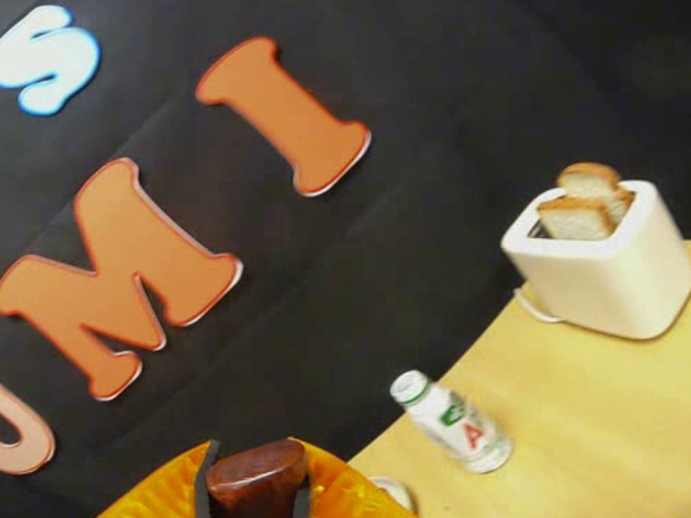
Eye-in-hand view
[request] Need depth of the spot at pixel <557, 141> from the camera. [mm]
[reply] approximately 818 mm
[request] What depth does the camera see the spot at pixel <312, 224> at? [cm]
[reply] approximately 72.4 cm
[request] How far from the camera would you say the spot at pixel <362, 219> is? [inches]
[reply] approximately 29.3 in
